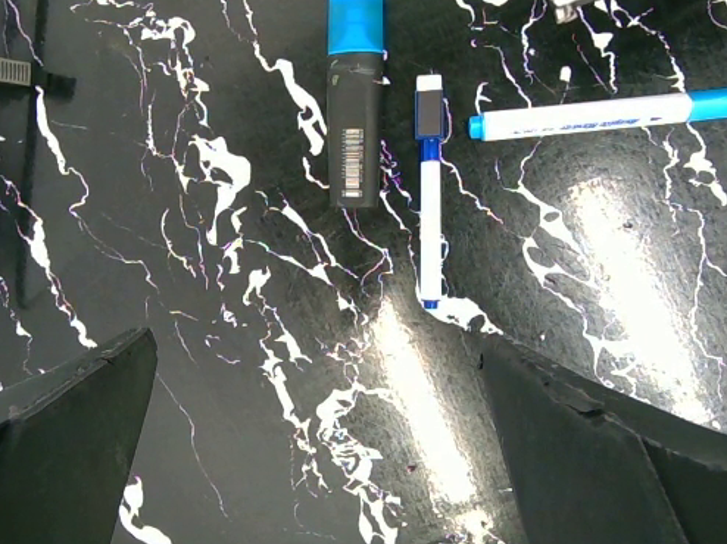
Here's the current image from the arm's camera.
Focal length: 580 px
Operator: left or right of the jaws: the blue cap @ 355,16
Reply in plain English.
Robot: Hmm, right.
Operator: Does the TCP fall short of the blue cap @ 355,16 after 0.11 meters along its heading? (yes/no)
Robot: yes
Operator: the smaller blue-and-white marker @ 430,94 less than 0.08 meters from the end effector fingertips
(yes/no)
Robot: no
